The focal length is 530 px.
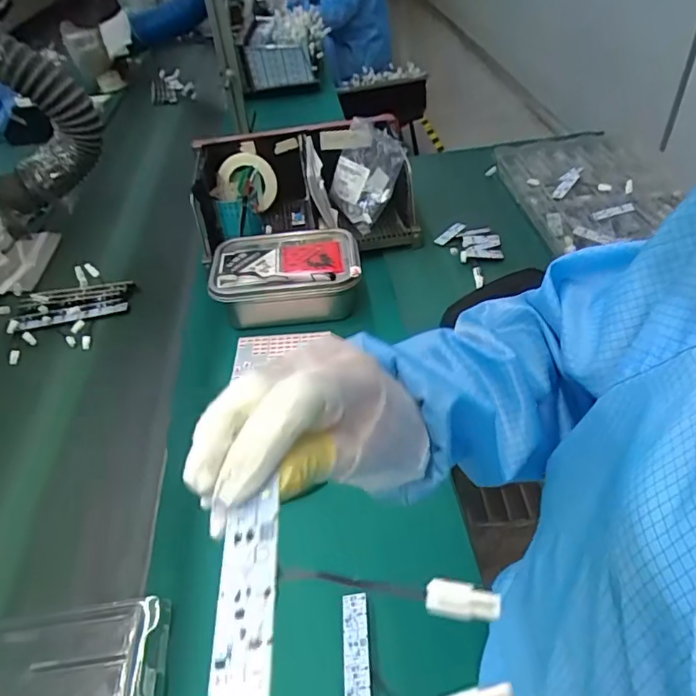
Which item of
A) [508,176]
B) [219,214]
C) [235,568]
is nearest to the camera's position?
[235,568]

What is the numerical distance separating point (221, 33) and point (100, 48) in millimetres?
530

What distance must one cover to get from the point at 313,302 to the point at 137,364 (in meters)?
0.338

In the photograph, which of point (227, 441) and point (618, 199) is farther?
point (618, 199)

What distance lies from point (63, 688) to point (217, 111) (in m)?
1.806

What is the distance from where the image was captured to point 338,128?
1.056 metres

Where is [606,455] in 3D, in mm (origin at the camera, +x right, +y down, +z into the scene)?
(141, 58, 287)

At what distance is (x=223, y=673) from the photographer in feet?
0.582

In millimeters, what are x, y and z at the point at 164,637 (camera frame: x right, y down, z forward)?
(-183, 288, 527)

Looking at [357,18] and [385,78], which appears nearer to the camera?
[385,78]

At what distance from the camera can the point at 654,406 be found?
0.252 meters

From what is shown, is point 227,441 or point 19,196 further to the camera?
point 19,196

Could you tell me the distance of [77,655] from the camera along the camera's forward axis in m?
0.524

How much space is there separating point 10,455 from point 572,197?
1.114 meters

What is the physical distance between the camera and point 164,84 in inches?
68.20

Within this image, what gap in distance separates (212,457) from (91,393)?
0.766 metres

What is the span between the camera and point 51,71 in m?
0.858

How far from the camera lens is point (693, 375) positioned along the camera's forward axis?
0.235 meters

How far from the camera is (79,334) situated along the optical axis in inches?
35.52

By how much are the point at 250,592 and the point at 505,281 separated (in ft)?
2.253

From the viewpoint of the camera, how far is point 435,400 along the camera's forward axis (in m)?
0.278

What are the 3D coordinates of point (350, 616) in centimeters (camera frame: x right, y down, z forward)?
(0.3, 27.2, 53.6)

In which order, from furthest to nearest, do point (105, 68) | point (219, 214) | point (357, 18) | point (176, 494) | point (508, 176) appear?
point (357, 18)
point (105, 68)
point (508, 176)
point (219, 214)
point (176, 494)
